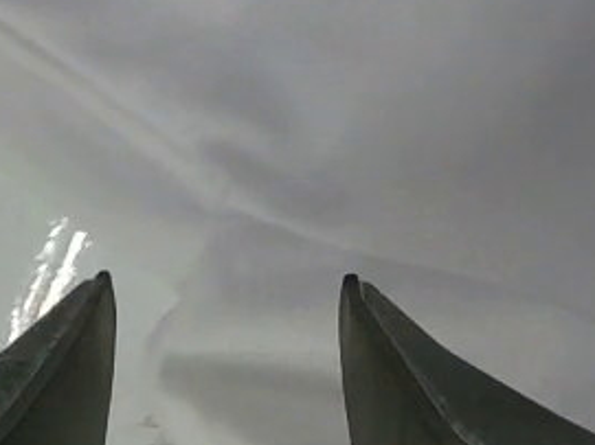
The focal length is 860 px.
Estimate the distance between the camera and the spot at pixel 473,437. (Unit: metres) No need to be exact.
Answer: 0.08 metres
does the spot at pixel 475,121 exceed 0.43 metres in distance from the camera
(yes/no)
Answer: No
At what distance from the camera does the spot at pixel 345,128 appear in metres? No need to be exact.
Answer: 0.20 metres
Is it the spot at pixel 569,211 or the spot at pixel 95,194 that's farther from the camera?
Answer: The spot at pixel 95,194
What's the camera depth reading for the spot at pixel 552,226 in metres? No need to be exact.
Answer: 0.19 metres
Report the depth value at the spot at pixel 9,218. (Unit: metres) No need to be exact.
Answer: 0.25 metres
